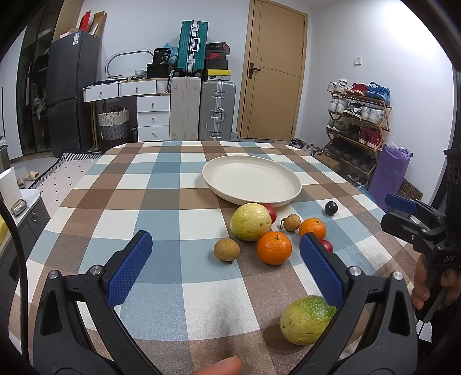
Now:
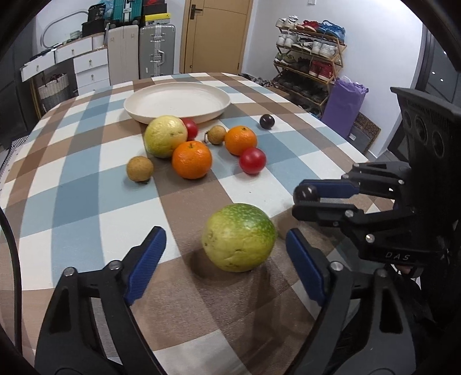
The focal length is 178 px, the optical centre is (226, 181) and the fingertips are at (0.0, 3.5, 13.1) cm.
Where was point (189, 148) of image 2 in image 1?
[275, 240]
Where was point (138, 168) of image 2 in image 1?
[229, 251]
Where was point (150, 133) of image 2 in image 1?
[241, 219]
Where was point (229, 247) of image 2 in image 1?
[302, 331]
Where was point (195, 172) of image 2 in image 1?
[277, 261]
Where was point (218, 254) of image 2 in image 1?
[293, 335]
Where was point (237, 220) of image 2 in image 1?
[311, 313]
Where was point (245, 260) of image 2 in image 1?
[311, 339]
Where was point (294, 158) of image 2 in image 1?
[351, 246]
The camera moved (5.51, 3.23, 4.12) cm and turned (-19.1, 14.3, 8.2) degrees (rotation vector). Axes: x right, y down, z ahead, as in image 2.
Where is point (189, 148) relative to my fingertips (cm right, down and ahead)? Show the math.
In image 1: (275, 240)
Lens distortion: too large to triangulate
Estimated depth ≈ 20.2 cm
Right of the camera = (x - centre x) × depth / focal length = (189 - 226) × 20.2 / 178 = -4.2 cm
Down from the camera = (y - centre y) × depth / focal length = (148 - 181) × 20.2 / 178 = -3.7 cm
From the fingertips = (right, down, depth) - fingertips = (-4.2, -3.7, 20.2) - (0.0, 3.5, 13.1) = (-4.2, -7.2, 7.1) cm
Would closing now pinch that exact spot? no
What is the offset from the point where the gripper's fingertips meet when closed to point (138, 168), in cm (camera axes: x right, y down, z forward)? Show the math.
In image 1: (229, 251)
Lens distortion: too large to triangulate
Estimated depth ≈ 18.7 cm
Right of the camera ≈ -10.1 cm
Down from the camera ≈ -1.5 cm
From the fingertips = (right, down, depth) - fingertips = (-10.1, -1.5, 18.7) - (0.0, 3.5, 13.1) = (-10.1, -5.0, 5.6) cm
Would closing now pinch that exact spot? no
